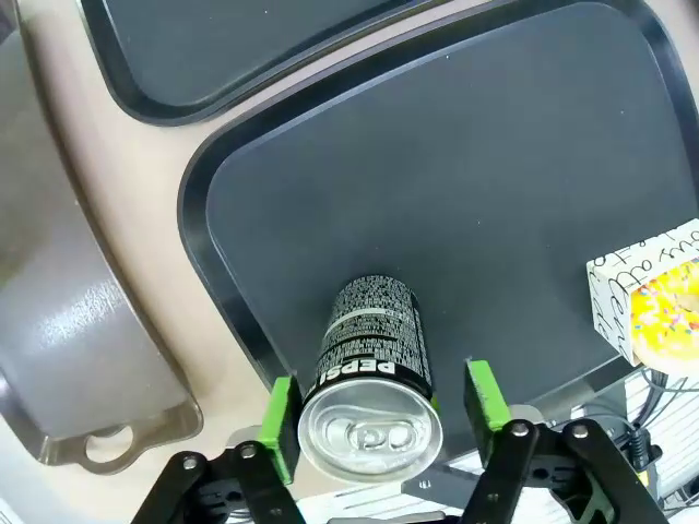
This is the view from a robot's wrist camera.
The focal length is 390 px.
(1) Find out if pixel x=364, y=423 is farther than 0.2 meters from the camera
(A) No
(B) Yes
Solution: A
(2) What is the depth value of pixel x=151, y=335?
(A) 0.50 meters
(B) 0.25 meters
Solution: B
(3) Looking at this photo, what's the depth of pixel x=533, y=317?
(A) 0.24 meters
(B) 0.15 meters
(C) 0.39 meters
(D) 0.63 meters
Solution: A
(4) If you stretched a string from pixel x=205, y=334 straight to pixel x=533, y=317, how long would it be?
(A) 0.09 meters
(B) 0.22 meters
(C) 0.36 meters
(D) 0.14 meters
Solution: B
